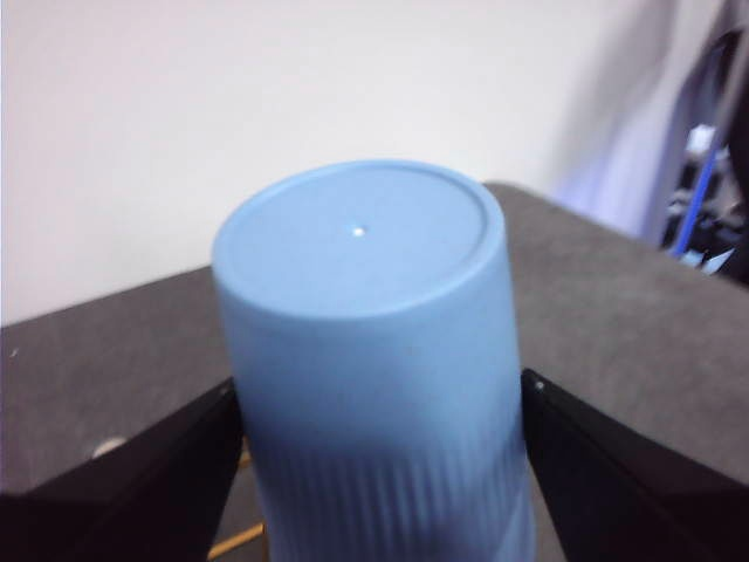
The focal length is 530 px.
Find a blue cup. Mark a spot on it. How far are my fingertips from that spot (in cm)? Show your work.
Where the fingertips would meet: at (382, 389), depth ~ 13.3 cm
Blue cup: at (363, 272), depth ~ 8.9 cm
Ahead = object depth - fingertip depth = 8.9 - 13.3 = -4.4 cm
Right of the fingertips ~ -0.3 cm
Down from the fingertips ~ -2.9 cm
Distance = sqrt(ahead**2 + right**2 + down**2) = sqrt((-4.4)**2 + (-0.3)**2 + (-2.9)**2) = 5.3 cm
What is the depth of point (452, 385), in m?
0.09
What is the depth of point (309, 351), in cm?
8.5
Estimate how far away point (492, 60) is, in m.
0.79
